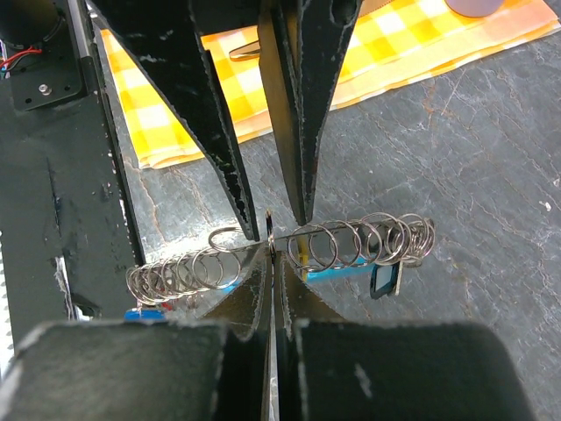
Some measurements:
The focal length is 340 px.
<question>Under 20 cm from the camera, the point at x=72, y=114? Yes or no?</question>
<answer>No</answer>
